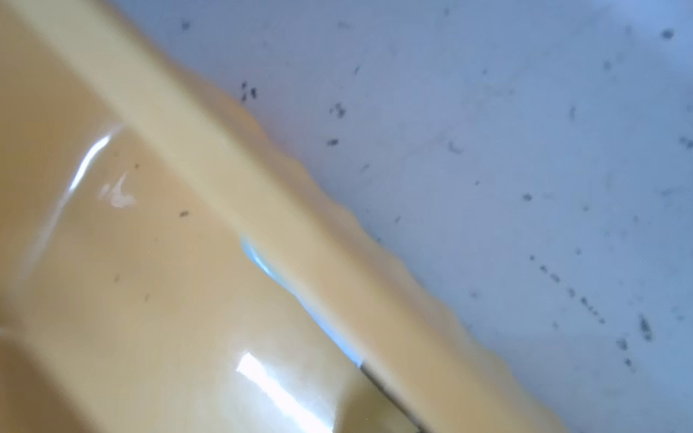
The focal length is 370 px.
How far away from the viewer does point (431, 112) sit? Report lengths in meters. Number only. 0.090
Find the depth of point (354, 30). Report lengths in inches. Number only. 3.7
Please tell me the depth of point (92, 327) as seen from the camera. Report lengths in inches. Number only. 4.5
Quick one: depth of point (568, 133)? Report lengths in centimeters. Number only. 8.2
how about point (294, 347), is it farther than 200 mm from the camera no
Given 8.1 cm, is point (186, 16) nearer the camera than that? no
